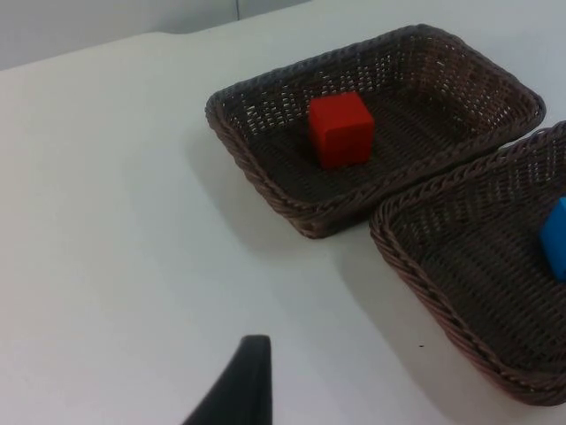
- Which one's nearer, the spot at pixel (453, 130) or the spot at pixel (527, 164)? Use a full sentence.
- Between the spot at pixel (453, 130) and the spot at pixel (527, 164), the one closer to the camera is the spot at pixel (527, 164).
- Is the spot at pixel (83, 290) more than 0.25 m from where the picture was taken? (Y/N)
- Y
- Is the camera more than 1.1 m away from the spot at pixel (163, 325)? (Y/N)
- N
- please estimate depth for the spot at pixel (543, 326)
(Unit: m) A rough figure will do. Use a full sentence.
- The distance between the lens and the spot at pixel (543, 326) is 0.43 m.
- Quick one: depth of the spot at pixel (353, 166)? (Unit: m) A rough figure will do. Use a full sentence.
- The z-distance from the camera to the spot at pixel (353, 166) is 0.54 m.
- Please give distance of the spot at pixel (543, 326) from the spot at pixel (163, 325). (Unit: m) A rough figure will do. Use a full sentence.
- The distance from the spot at pixel (543, 326) to the spot at pixel (163, 325) is 0.30 m.
